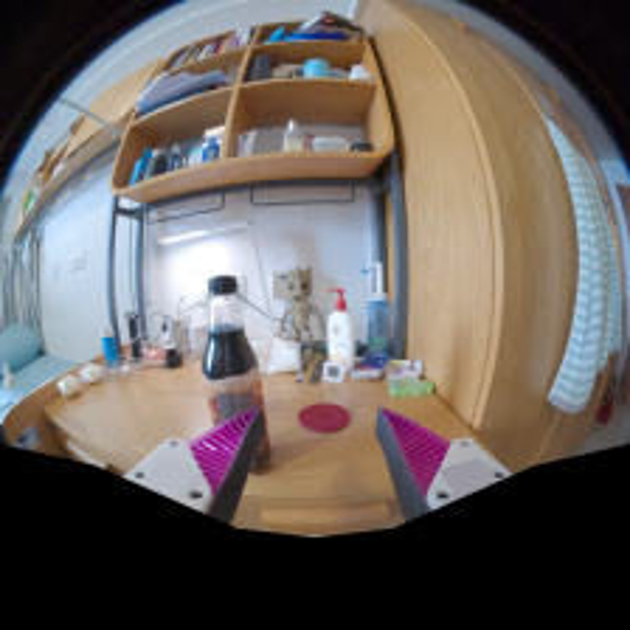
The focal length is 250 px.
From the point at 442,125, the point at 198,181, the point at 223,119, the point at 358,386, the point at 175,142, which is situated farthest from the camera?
the point at 175,142

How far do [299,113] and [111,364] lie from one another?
1018mm

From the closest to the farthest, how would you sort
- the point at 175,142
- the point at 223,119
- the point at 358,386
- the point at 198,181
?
1. the point at 358,386
2. the point at 198,181
3. the point at 223,119
4. the point at 175,142

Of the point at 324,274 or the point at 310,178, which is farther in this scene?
the point at 324,274

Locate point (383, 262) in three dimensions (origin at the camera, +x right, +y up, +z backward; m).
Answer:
(0.214, 0.161, -0.751)

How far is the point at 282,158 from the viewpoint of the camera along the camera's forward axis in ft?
1.64

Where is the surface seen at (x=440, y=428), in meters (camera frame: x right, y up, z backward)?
(0.195, -0.182, -0.322)

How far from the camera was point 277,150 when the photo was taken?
72.0 cm

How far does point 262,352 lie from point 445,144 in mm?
616

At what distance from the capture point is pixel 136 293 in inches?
29.18

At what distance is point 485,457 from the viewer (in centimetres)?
6.9

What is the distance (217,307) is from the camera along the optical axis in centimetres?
22.4

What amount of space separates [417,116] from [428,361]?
22.34 inches

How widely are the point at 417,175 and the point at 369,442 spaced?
1.816ft

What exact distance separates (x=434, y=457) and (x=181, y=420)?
0.43 metres

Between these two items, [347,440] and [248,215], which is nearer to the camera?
[347,440]

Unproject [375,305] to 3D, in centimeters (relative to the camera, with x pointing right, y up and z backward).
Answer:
(15.1, 2.2, -62.1)

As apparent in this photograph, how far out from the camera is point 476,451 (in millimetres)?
75

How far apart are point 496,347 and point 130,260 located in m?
1.10

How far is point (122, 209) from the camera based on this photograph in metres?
0.56

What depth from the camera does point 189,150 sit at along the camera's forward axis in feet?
2.24

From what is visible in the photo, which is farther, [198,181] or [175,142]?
[175,142]

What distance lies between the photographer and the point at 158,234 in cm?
75.6
